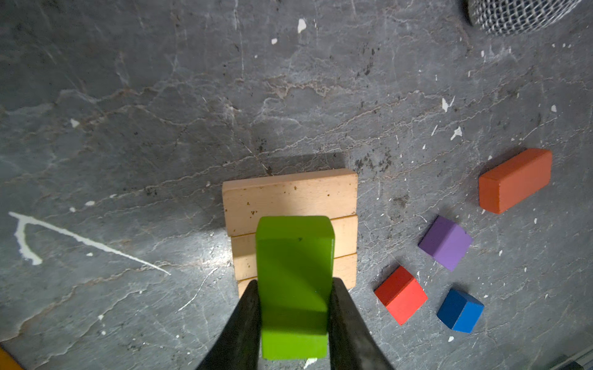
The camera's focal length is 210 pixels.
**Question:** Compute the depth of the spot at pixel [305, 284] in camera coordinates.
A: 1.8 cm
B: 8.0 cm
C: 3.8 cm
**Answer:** B

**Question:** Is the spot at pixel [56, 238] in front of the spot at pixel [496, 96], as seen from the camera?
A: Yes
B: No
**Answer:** A

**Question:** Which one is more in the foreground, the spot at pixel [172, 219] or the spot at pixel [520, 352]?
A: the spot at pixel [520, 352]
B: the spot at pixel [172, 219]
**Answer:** B

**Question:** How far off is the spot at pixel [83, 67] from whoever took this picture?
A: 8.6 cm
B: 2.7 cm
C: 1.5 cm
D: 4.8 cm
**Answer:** A

